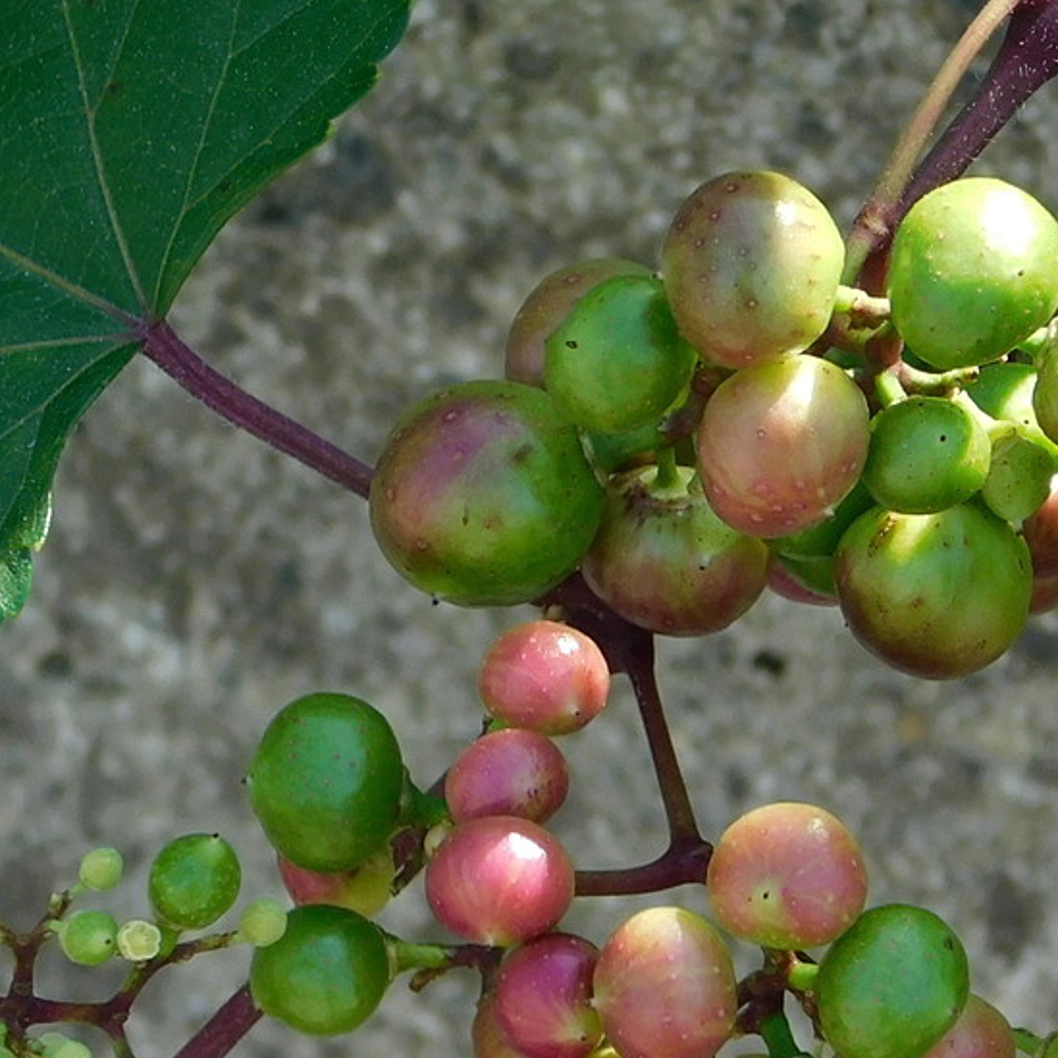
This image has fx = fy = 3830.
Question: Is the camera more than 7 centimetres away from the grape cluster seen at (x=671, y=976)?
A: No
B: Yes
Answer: B

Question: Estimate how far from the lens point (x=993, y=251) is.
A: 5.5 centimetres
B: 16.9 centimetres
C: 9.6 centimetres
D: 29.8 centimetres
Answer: B

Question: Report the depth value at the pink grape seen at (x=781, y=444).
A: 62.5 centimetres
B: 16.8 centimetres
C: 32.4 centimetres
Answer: B

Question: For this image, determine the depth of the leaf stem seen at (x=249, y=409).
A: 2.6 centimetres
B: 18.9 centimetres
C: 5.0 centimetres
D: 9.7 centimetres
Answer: B

